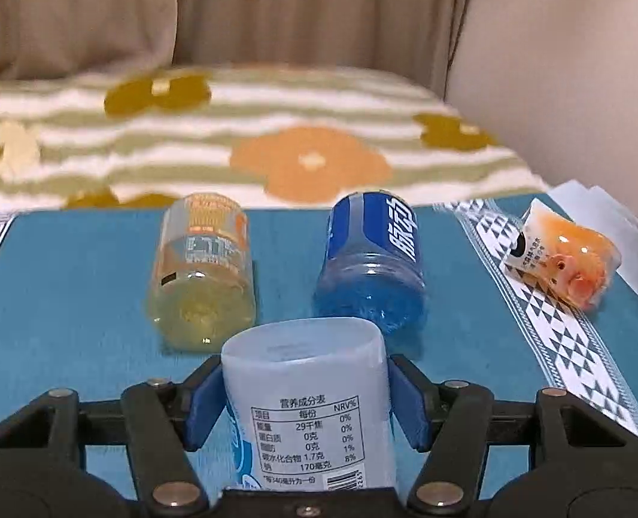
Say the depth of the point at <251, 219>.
Roughly 34.9 cm from the viewpoint.

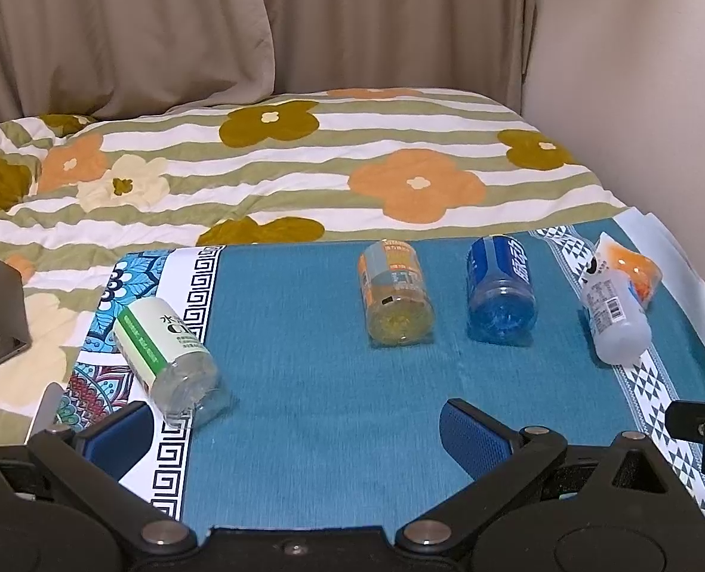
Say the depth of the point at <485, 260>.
Roughly 39.6 cm from the viewpoint.

